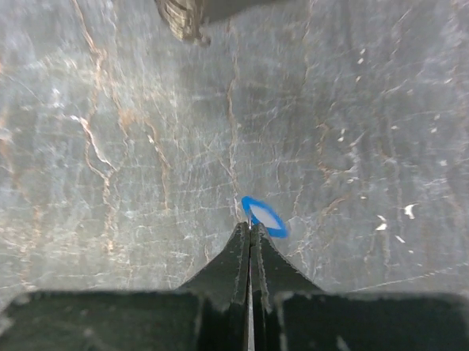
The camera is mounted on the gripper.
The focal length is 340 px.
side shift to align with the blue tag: right: 0.007 m
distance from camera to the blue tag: 0.242 m
